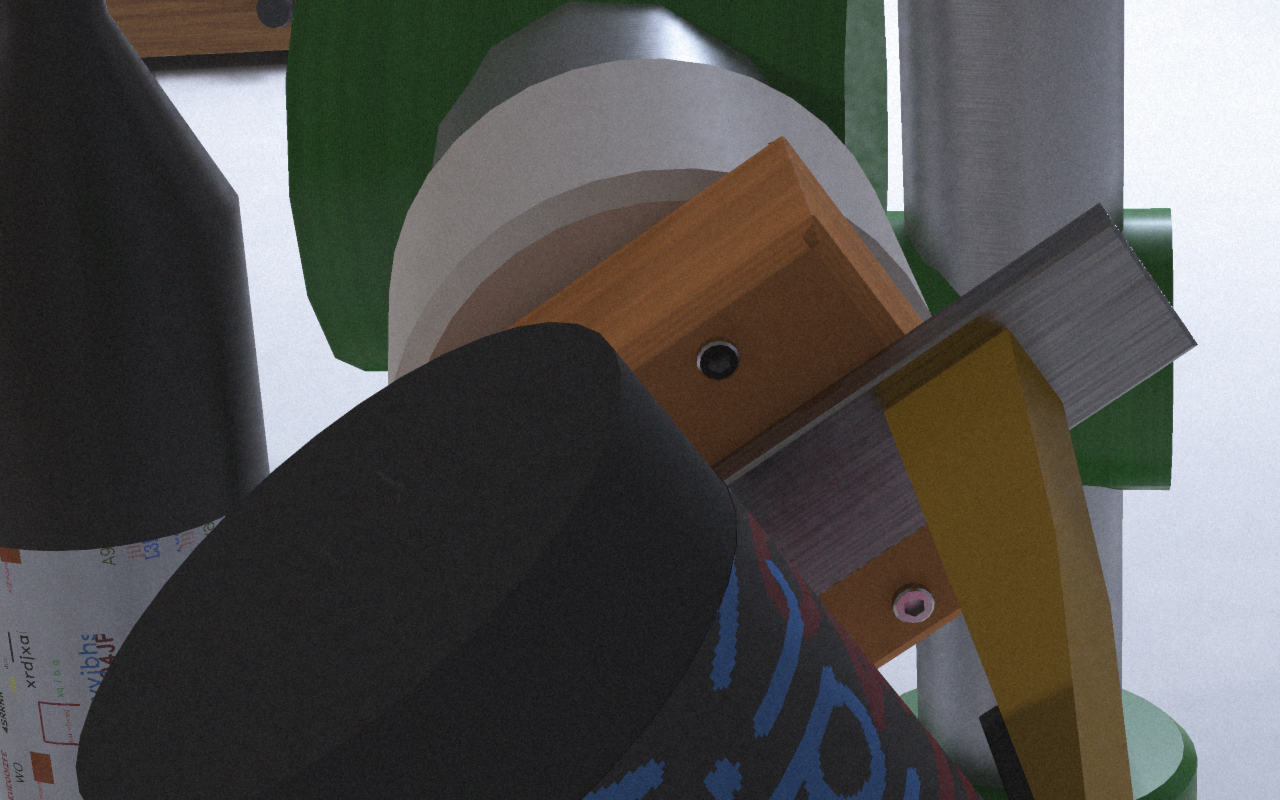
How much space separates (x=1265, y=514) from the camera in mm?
1050

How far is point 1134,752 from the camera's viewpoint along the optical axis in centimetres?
79.3

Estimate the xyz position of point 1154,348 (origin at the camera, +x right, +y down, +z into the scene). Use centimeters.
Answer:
(5.8, -0.6, 29.4)

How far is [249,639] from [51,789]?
525mm

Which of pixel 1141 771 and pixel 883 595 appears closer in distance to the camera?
pixel 883 595

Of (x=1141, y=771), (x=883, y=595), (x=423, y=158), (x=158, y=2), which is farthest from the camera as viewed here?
(x=158, y=2)

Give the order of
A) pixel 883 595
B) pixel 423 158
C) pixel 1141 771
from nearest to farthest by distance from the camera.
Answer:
pixel 883 595 → pixel 423 158 → pixel 1141 771

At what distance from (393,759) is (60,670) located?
529 millimetres

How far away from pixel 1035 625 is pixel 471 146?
0.14m

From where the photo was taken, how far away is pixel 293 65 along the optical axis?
41.1 cm

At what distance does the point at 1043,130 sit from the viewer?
2.304 feet

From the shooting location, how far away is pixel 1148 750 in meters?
0.79

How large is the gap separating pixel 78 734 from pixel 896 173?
96.2 cm

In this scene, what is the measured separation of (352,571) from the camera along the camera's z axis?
19.9 cm

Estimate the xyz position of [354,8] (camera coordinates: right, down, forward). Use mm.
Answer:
(-45, -62, 413)

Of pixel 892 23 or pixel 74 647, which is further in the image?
pixel 892 23

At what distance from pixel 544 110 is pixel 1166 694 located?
1.982 ft

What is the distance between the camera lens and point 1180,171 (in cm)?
154.5

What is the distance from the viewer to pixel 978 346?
0.29m

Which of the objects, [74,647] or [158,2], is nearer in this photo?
[74,647]

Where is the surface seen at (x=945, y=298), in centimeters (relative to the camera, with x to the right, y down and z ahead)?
(8.5, -2.8, 72.7)

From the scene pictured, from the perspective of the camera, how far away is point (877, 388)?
29.3 centimetres
